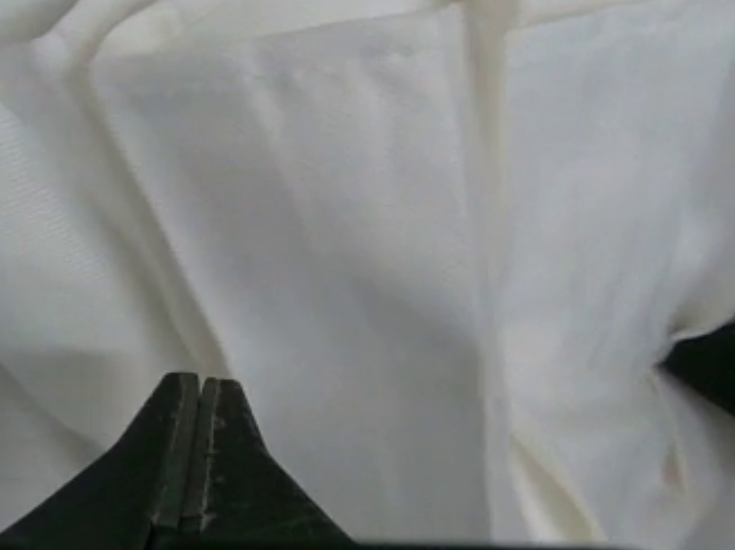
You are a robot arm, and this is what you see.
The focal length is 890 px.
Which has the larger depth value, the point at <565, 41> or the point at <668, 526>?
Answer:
point at <668, 526>
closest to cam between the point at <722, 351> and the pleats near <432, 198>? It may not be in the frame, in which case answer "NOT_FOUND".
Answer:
pleats near <432, 198>
